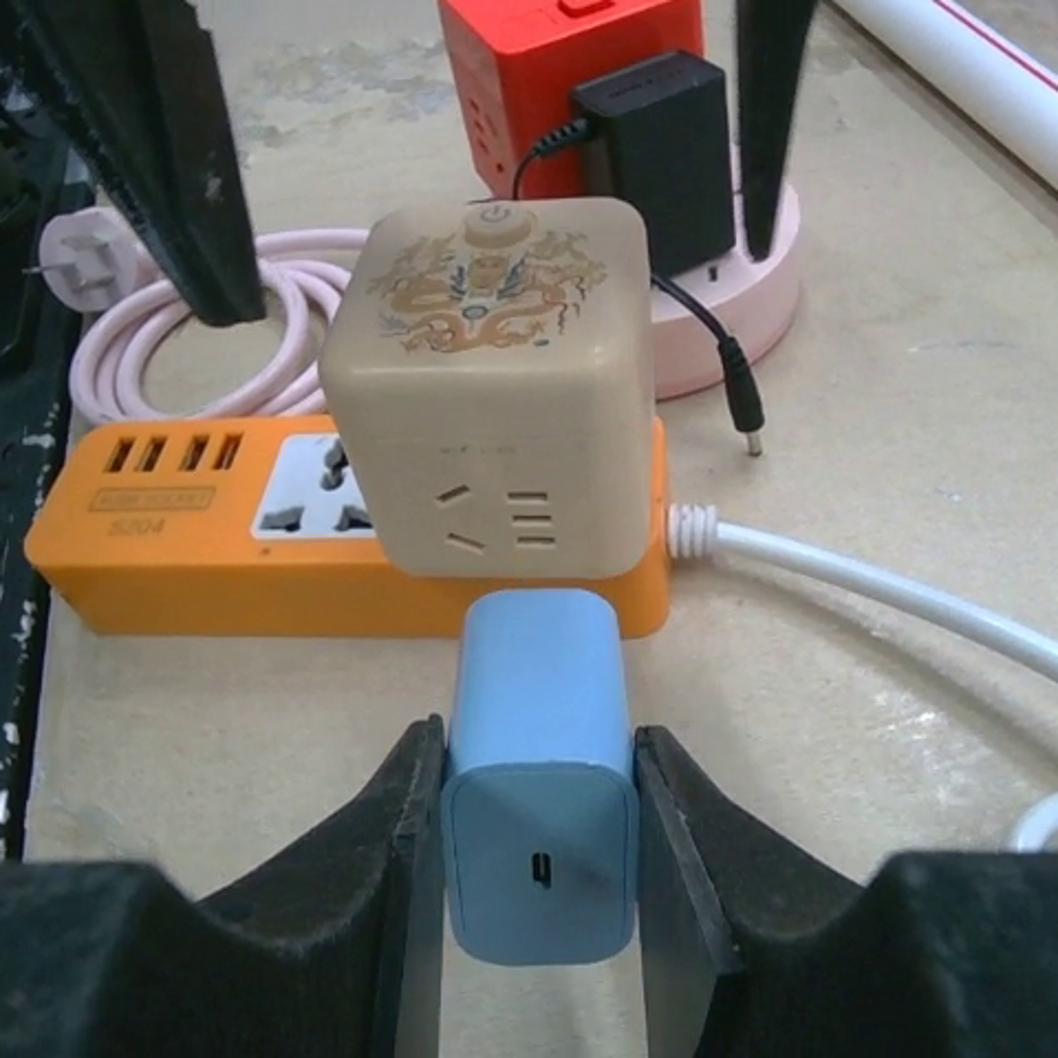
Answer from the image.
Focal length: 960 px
the light-blue plug at <538, 803> width ... 2.4 cm
the light-blue plug at <538, 803> length estimate ... 5.7 cm
farther target (the light-blue plug at <538, 803>, the orange power strip at <168, 545>) ... the orange power strip
